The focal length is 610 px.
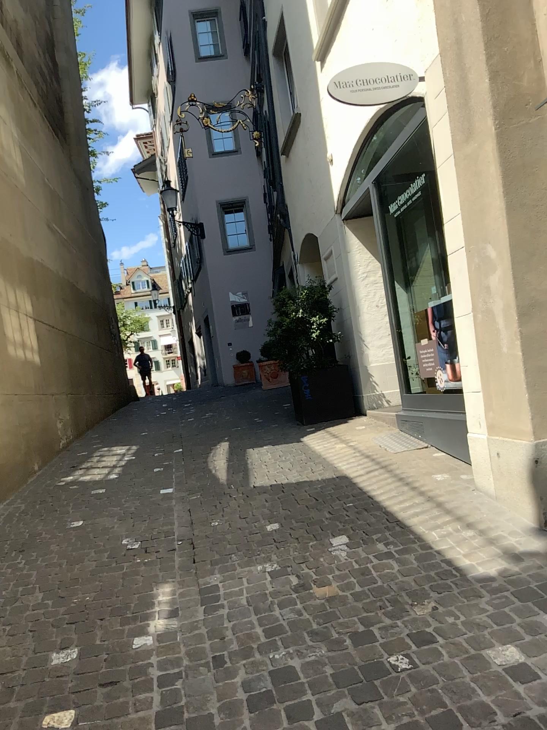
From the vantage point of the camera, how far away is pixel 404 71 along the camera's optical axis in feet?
13.4

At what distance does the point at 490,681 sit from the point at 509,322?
179cm

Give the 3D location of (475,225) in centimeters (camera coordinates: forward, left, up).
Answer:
(347, -114, 78)

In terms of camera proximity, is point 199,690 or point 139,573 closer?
point 199,690

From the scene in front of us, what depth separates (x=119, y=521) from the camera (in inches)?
167

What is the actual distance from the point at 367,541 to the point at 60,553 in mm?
1890

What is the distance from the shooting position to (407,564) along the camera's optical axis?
2973mm

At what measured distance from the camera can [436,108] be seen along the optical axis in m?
3.84

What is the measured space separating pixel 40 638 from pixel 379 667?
1.51 metres

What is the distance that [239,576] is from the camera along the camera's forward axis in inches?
124

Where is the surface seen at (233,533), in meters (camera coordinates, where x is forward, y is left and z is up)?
(3.78, 0.25, -1.06)

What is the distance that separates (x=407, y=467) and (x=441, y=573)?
67.0 inches

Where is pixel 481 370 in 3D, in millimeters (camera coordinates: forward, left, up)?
(3496, -1186, -45)

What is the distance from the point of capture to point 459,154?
138 inches

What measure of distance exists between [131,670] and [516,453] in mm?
2180

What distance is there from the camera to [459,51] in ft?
11.4

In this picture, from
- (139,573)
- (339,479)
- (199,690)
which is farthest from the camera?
(339,479)

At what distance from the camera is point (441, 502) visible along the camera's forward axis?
373cm

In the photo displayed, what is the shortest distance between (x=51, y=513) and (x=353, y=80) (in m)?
3.79

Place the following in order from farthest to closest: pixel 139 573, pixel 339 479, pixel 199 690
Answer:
pixel 339 479
pixel 139 573
pixel 199 690

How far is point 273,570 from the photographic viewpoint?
315cm
